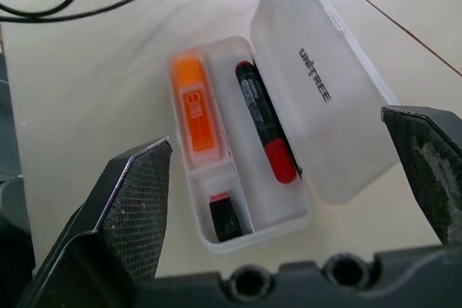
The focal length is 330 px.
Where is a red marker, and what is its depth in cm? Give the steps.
Location: (262, 125)
Opposite edges: (255, 126), (277, 118)
Size in pixels = sqrt((277 - 255)^2 + (126 - 118)^2) = 23 px
True size ≈ 1.9 cm
Distance from the camera = focal length * true size / size in pixels = 330 * 1.9 / 23 = 27.3 cm
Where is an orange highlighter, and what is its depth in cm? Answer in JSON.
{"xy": [195, 110], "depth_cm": 28.2}
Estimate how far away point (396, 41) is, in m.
0.34
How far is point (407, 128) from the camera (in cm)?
8.8
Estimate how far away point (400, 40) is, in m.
0.34
